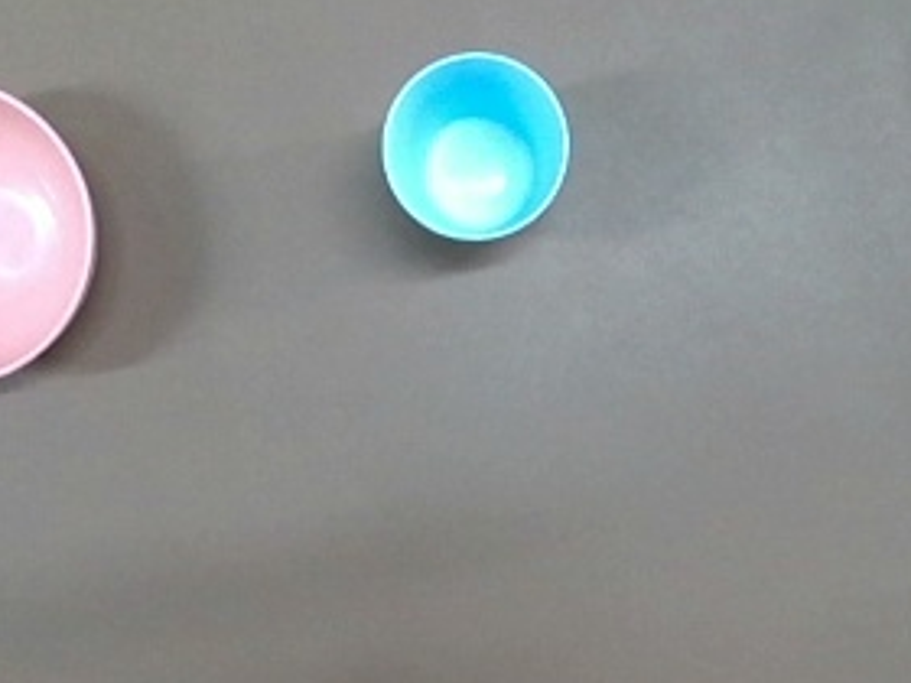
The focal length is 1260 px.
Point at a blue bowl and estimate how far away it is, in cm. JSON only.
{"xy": [473, 131], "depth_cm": 58.0}
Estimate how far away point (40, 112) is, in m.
0.594
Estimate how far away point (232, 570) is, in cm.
61.2
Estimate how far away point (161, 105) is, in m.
0.593
